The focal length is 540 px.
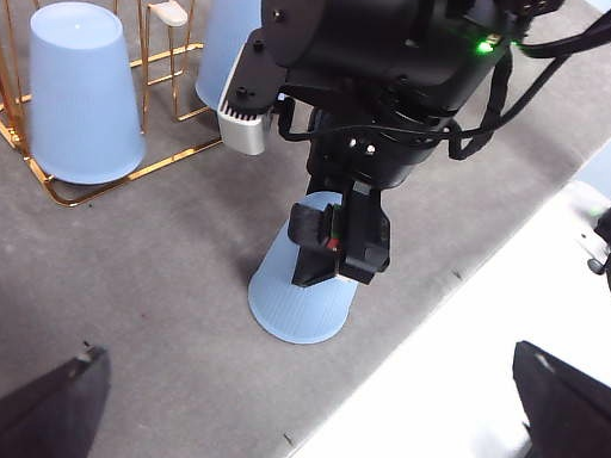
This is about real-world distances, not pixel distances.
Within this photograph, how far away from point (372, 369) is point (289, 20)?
0.29 metres

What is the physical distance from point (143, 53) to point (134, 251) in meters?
0.19

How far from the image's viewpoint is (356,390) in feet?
1.37

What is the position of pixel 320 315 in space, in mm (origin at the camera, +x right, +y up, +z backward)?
(11, -65, -403)

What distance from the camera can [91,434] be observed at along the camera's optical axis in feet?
0.38

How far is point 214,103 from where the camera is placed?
0.49 metres

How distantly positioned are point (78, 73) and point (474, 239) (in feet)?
1.25

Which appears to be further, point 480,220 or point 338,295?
point 480,220

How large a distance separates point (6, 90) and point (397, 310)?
357mm

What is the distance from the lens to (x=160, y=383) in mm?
389

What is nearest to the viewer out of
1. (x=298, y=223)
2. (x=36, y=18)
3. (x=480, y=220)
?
(x=298, y=223)

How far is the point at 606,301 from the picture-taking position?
1.728 feet

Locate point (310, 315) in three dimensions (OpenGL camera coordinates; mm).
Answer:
(4, -64, -401)

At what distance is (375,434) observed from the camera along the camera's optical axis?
0.40 meters

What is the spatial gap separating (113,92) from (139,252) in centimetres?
13.1

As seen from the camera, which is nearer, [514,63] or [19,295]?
[19,295]

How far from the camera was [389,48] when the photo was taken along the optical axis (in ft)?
0.74

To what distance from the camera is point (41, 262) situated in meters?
0.42

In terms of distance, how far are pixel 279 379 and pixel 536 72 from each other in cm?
56.9

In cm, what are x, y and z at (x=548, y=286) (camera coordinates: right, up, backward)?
(23.4, -5.6, -52.1)

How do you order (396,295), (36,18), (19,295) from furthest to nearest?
(396,295) → (19,295) → (36,18)

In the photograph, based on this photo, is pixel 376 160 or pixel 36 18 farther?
pixel 36 18

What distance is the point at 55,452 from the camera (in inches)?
4.00
